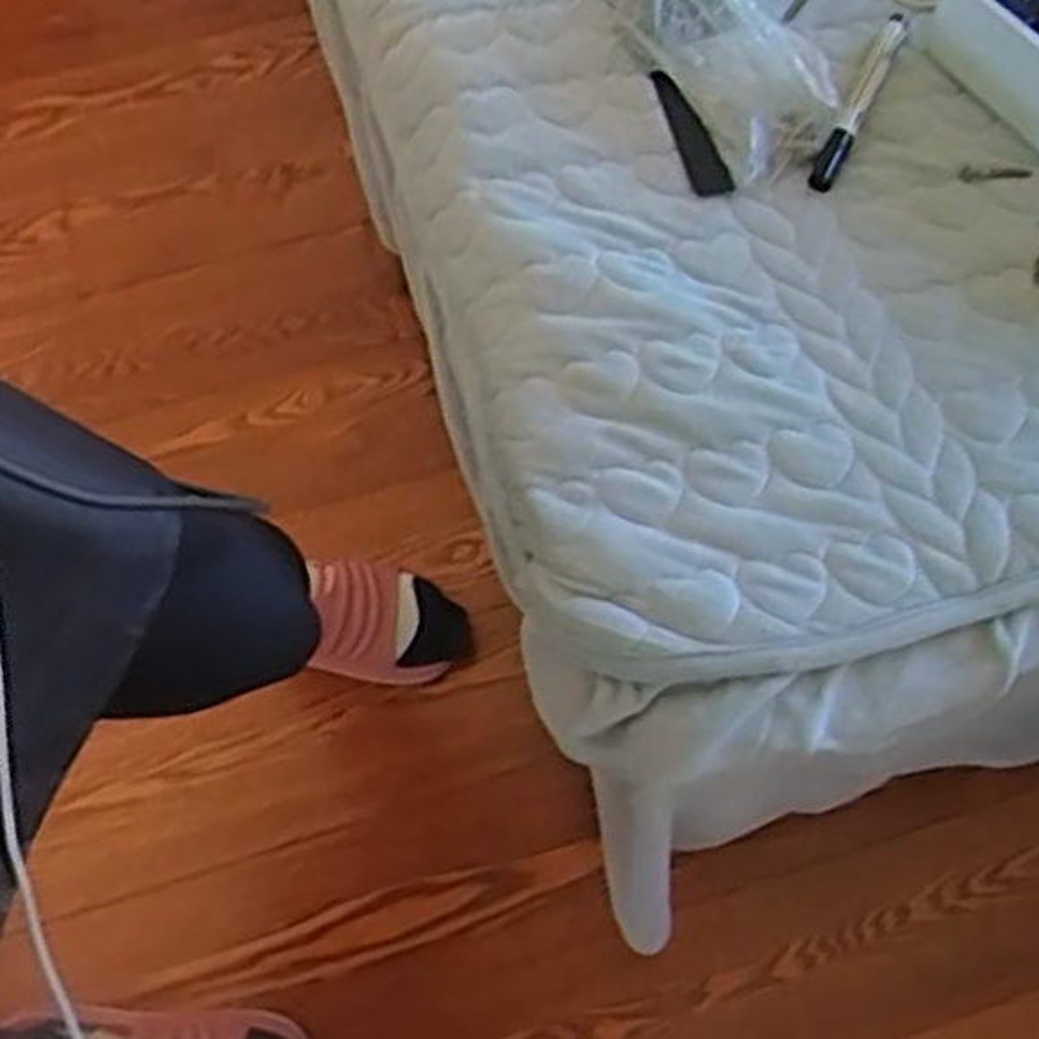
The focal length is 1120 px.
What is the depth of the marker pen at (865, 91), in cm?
66.7
